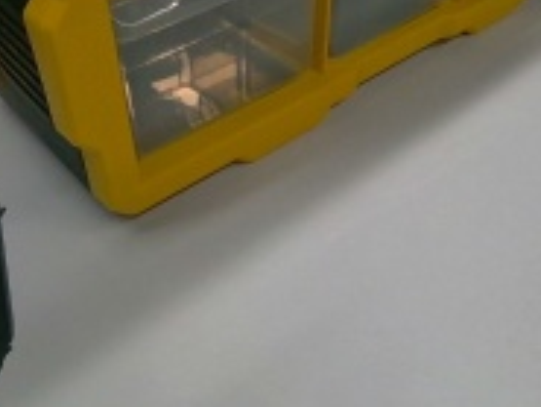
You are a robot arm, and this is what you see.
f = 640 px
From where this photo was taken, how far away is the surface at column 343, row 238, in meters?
0.286 meters.
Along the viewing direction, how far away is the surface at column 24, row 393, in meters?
0.230 meters.
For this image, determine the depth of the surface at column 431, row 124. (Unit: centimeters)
34.5 centimeters.
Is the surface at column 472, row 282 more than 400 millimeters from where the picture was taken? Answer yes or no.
No.
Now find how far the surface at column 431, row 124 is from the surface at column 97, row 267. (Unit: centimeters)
19.0 centimeters.
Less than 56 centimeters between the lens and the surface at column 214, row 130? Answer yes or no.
Yes.
